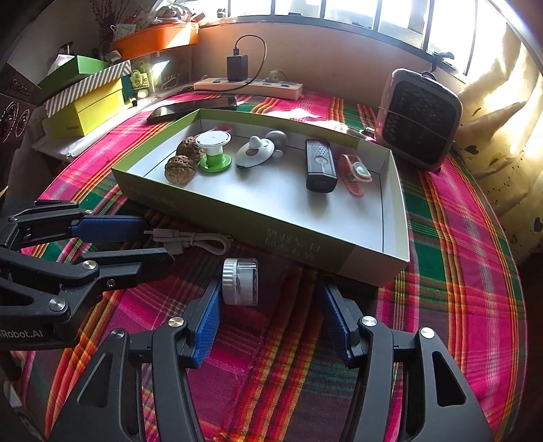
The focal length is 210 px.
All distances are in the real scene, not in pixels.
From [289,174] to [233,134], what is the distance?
0.102 meters

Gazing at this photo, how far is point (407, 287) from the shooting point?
0.129 m

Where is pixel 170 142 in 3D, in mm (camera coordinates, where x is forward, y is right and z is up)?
(205, -113, 97)

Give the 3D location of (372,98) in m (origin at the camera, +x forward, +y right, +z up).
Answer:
(0.419, 0.266, 0.336)

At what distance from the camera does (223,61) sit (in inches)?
18.50

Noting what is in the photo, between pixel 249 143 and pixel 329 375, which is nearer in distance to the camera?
pixel 329 375

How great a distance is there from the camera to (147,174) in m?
0.186

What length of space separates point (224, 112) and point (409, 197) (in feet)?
0.778

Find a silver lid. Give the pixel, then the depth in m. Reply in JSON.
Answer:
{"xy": [240, 281], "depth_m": 0.104}

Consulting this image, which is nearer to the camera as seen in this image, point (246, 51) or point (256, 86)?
point (256, 86)

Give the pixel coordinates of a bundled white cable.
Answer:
(193, 239)

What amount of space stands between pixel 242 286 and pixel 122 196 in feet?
0.537

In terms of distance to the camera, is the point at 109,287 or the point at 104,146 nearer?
the point at 109,287

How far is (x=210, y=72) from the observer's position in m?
0.502

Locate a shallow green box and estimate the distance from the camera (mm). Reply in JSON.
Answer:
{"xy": [272, 234], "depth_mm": 124}

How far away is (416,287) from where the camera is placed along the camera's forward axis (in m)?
0.128

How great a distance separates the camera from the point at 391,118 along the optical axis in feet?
0.710

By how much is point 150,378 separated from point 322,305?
0.110 meters

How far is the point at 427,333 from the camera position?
0.059 meters

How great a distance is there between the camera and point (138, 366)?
0.189 ft
